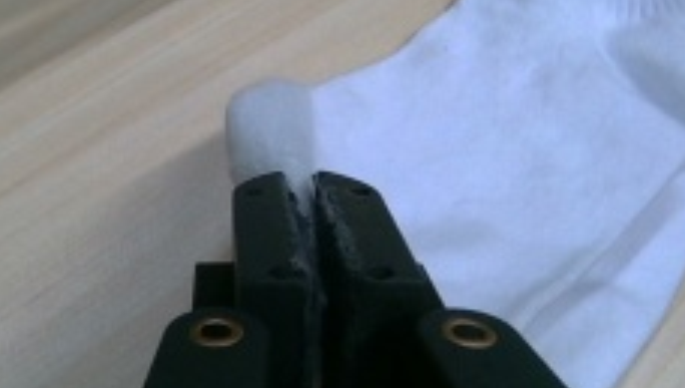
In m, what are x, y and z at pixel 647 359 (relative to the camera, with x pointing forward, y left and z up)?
(0.172, -0.073, -0.040)

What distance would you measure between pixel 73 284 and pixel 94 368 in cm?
2.1

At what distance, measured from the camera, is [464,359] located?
0.231 ft

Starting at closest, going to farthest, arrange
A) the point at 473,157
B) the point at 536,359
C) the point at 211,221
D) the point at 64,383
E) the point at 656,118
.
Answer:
the point at 536,359, the point at 64,383, the point at 211,221, the point at 473,157, the point at 656,118

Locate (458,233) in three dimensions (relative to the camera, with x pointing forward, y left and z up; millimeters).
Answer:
(175, -29, -10)

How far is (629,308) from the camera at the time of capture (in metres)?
0.18

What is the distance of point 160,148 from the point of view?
16.8 centimetres

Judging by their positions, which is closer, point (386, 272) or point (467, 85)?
point (386, 272)

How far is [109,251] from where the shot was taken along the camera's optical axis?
0.15m

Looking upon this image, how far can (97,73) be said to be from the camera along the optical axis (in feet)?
0.57

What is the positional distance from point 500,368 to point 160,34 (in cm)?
15.1

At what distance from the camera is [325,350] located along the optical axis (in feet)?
0.29

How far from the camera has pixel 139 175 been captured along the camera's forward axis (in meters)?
0.16

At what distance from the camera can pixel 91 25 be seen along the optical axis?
183 millimetres

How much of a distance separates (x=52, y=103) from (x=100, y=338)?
0.07 m

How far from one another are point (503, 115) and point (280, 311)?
0.14 meters

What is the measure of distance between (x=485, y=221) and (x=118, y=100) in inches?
4.08

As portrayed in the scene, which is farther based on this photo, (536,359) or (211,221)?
(211,221)

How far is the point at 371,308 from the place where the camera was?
7.9cm

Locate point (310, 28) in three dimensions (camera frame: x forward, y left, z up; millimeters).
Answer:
(202, 10, 51)

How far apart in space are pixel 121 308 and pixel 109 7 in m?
0.10

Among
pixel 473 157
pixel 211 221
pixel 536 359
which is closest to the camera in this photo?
pixel 536 359

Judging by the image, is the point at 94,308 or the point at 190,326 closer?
the point at 190,326
